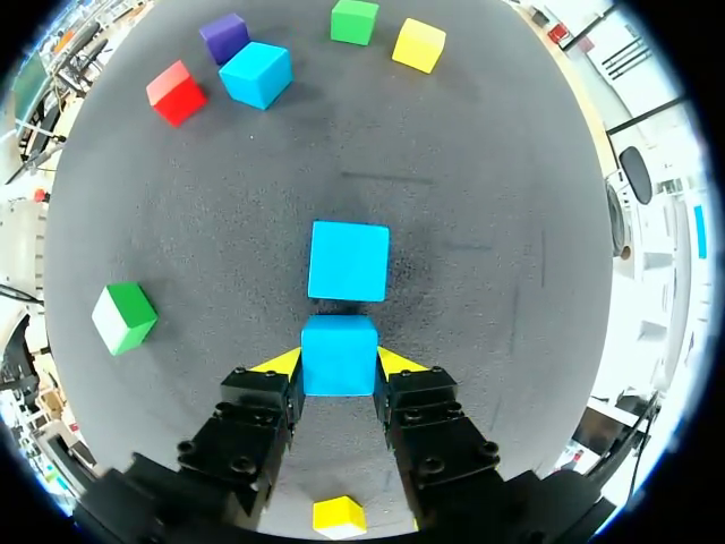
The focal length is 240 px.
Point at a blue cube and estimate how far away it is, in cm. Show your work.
Location: (348, 255)
Edge pixels: (346, 299), (352, 223)
Apparent span = √((352 - 346)² + (299 - 223)²) = 76 px
Physical span ≈ 3.0 cm
Depth = focal length · physical span / apparent span = 240 · 3.0 / 76 = 9.5 cm
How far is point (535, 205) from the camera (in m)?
0.134
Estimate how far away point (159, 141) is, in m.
0.111
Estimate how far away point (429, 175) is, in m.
0.126
